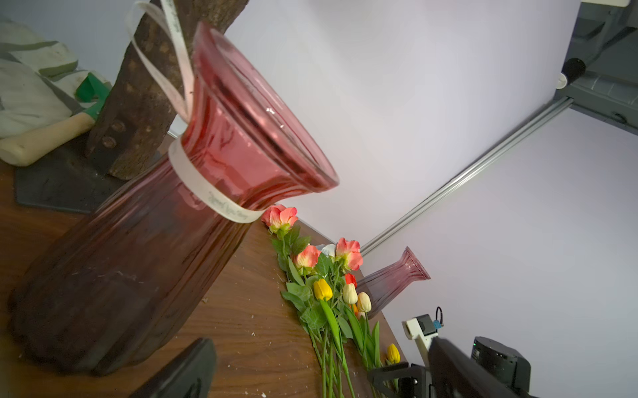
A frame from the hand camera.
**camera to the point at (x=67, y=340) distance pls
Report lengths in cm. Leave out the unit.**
13.0

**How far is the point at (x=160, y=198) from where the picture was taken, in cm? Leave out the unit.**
12.1

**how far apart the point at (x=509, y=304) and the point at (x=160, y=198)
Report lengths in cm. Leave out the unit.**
93.4

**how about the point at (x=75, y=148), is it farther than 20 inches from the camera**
no

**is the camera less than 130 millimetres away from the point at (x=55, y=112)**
no

